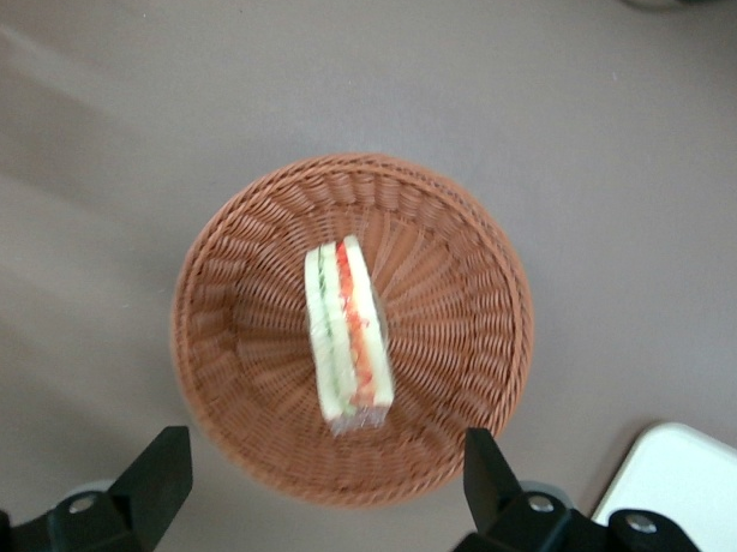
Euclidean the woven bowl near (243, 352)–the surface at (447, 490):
9.4 inches
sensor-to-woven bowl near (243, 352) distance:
16.5 inches
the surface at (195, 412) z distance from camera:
15.0 inches
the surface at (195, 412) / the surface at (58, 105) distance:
11.6 inches
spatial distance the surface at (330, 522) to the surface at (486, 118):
16.1 inches
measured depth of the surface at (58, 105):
16.1 inches
